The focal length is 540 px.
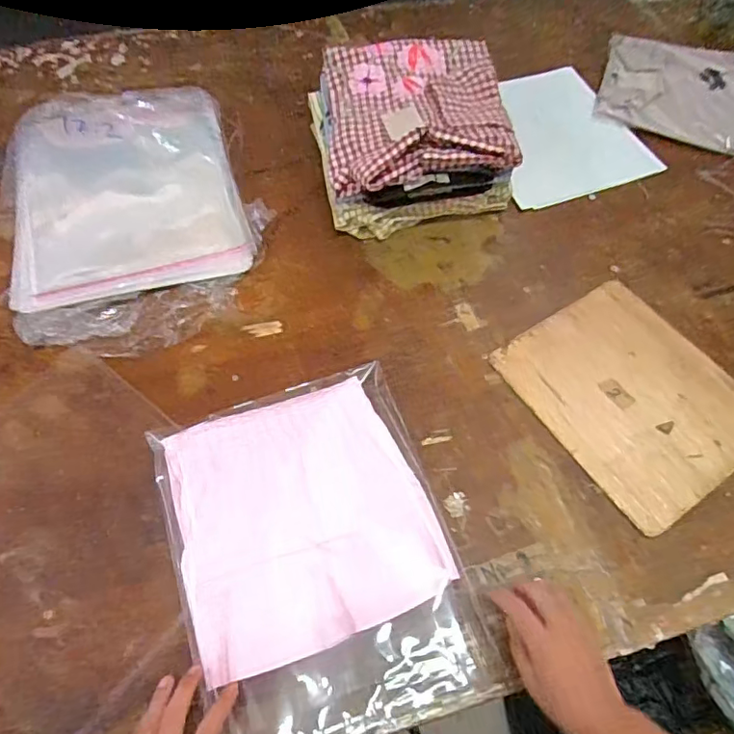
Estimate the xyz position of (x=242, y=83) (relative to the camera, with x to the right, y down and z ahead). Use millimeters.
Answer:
(-225, -511, 978)

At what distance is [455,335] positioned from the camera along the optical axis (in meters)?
0.739

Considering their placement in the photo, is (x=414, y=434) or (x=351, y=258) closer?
(x=414, y=434)

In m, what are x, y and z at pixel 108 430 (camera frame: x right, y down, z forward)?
(-0.323, 0.079, 0.678)

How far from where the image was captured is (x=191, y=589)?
0.549m

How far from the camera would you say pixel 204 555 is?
55.9 centimetres

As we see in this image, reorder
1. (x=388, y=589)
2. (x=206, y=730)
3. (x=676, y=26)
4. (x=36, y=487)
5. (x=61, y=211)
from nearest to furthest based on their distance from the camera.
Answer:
(x=206, y=730)
(x=388, y=589)
(x=36, y=487)
(x=61, y=211)
(x=676, y=26)

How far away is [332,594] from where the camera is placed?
0.552 meters

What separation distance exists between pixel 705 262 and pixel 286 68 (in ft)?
2.583

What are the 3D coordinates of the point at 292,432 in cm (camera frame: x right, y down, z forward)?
(-8.6, 7.5, 62.4)

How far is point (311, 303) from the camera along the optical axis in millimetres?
761

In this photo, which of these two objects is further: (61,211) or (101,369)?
(61,211)

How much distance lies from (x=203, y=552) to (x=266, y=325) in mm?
307

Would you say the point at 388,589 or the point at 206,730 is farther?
the point at 388,589

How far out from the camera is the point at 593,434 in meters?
0.674

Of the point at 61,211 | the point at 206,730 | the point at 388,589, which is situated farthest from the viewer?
the point at 61,211

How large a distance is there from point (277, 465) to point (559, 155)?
0.751 metres

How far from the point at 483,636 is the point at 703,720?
0.843 metres

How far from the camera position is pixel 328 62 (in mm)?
812

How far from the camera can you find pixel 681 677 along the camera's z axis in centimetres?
108.7

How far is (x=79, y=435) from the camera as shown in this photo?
66.8 cm

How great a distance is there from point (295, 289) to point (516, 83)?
616 millimetres

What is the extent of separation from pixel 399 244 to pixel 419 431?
1.009ft
